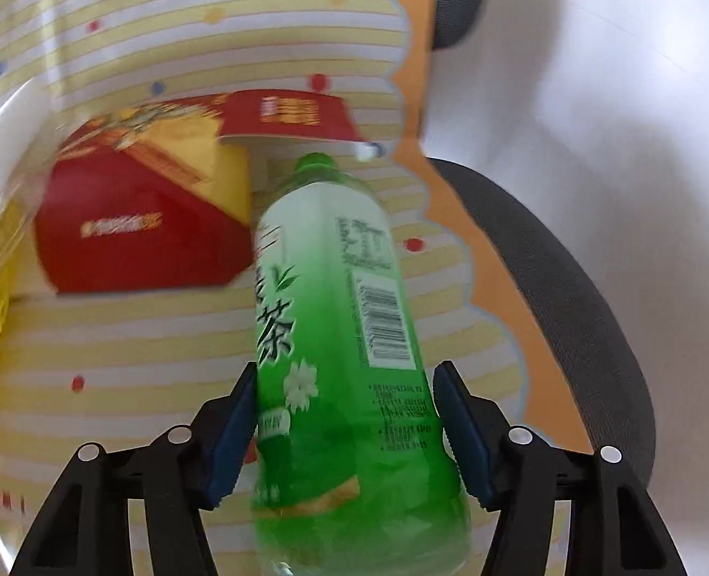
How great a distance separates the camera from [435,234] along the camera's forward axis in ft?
0.64

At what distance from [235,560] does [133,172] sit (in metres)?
0.18

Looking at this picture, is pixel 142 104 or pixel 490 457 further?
pixel 142 104

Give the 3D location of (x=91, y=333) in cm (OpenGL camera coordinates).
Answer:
(-14.4, -2.5, -13.9)

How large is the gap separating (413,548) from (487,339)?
0.11 m

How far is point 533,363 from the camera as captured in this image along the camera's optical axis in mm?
145

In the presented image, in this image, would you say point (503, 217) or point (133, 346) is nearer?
point (133, 346)

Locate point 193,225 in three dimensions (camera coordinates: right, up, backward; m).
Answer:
(-0.081, 0.032, -0.153)

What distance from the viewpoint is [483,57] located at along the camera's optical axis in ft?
1.42

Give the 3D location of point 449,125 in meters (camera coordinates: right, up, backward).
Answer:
(0.191, 0.325, -0.592)

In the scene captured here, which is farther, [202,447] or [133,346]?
[133,346]

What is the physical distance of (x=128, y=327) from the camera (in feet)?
0.48

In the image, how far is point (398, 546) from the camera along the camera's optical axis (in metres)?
0.06

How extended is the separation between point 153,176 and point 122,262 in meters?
0.05

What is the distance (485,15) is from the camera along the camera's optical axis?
37.8cm

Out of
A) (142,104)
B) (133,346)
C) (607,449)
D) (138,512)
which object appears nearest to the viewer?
(607,449)

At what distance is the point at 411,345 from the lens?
107 mm

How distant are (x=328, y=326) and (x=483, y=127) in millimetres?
562

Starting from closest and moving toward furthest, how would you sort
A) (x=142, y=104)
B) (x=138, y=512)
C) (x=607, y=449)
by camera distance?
(x=607, y=449), (x=138, y=512), (x=142, y=104)

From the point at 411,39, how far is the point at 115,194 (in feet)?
0.73

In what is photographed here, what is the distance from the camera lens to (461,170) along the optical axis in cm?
24.0

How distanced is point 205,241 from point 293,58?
0.478ft

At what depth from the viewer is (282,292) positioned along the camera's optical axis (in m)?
0.11
